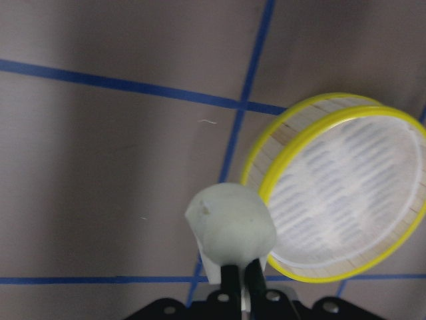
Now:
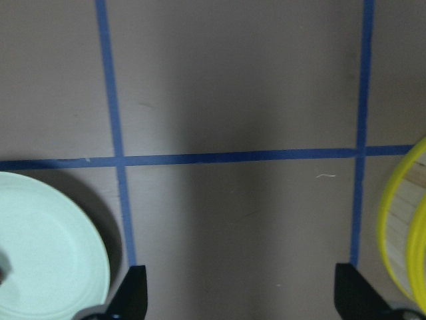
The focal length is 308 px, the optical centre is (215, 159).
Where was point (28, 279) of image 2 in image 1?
out of view
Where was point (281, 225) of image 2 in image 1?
[159, 161]
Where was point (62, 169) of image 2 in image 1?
out of view
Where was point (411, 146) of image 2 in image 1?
[285, 109]
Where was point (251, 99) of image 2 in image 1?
[149, 27]
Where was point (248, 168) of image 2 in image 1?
[134, 99]
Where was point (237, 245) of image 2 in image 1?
[112, 175]
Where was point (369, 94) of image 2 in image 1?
[260, 53]
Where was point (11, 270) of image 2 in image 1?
out of view
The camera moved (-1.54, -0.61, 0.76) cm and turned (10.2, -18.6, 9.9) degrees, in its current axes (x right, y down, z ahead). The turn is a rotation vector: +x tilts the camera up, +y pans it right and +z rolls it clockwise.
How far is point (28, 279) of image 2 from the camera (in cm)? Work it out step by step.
In image 1: out of view, so can't triangulate
Estimated depth ≈ 34.1 cm
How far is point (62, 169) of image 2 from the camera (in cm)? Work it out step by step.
In image 1: out of view, so can't triangulate
Estimated depth ≈ 31.5 cm
